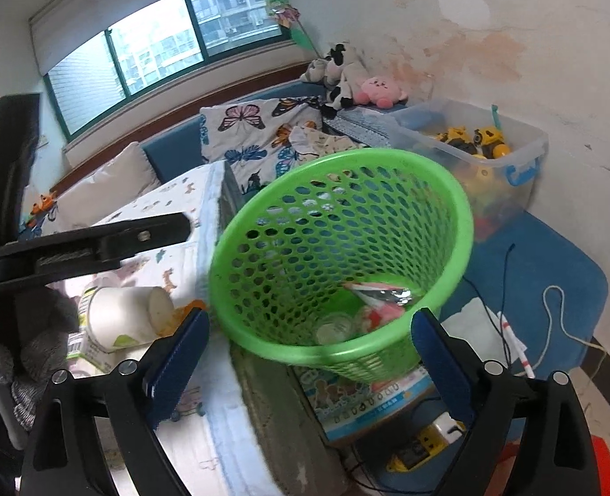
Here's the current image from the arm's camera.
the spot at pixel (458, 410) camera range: 6cm
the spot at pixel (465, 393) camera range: 6cm
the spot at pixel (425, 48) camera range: 69cm
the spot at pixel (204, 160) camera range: 119cm
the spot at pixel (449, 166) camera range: 54cm
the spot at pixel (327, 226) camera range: 40cm
